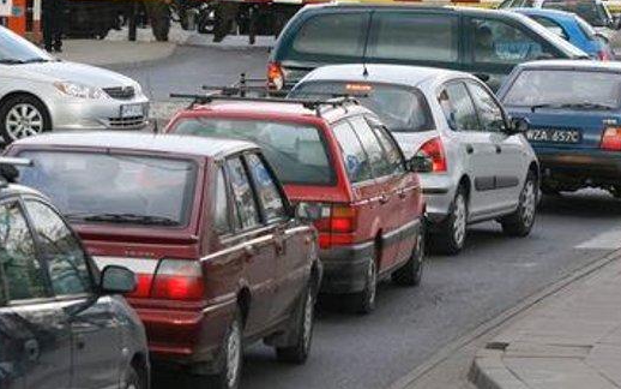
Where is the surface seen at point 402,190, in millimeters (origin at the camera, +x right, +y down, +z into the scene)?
(692, -32, 18188)

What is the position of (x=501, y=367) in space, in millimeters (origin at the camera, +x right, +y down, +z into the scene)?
(1143, 1035, 14416)

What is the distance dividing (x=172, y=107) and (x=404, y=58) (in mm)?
6428

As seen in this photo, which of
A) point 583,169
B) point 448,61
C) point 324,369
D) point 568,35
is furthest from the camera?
point 568,35

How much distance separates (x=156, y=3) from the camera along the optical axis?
5254 cm

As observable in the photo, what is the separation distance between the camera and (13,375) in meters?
8.74

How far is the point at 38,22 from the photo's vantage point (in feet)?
137

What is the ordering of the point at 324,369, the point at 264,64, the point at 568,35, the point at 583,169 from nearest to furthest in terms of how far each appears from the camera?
the point at 324,369 → the point at 583,169 → the point at 568,35 → the point at 264,64

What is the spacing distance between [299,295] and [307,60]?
15.3m

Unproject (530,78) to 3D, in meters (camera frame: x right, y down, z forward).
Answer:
(2.42, -1.27, 26.43)

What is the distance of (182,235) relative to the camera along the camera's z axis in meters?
12.5

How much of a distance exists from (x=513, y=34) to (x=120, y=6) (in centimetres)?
2301

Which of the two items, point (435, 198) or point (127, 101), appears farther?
point (127, 101)

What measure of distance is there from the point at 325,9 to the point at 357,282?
44.4 feet

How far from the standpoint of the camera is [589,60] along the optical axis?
27.7 meters

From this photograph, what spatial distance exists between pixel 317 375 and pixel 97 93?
1430cm

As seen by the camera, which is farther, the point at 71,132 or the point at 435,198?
the point at 435,198

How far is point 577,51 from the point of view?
3278 cm

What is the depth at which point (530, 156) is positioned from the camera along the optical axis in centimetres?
2349

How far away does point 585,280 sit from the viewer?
19667mm

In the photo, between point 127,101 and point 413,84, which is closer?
point 413,84

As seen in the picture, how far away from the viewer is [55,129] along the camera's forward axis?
28.1m

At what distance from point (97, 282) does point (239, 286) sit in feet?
9.55
